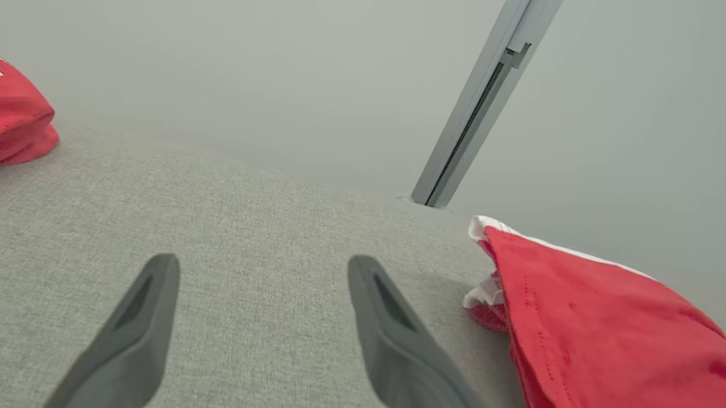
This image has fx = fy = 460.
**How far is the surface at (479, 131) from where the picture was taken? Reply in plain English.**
I'd say 0.722 meters.

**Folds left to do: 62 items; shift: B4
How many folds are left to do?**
62 items.

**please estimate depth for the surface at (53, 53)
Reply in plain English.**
The surface at (53, 53) sits about 0.593 meters away.

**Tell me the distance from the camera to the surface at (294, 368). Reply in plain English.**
The depth is 0.201 meters.

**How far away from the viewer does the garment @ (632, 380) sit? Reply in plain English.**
Its depth is about 0.213 meters.

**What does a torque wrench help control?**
It helps control how tightly a bolt or nut is fastened.

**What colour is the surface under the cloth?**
The surface is grey.

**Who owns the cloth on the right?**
Can't tell from the photo.

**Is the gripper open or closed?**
The gripper is open.

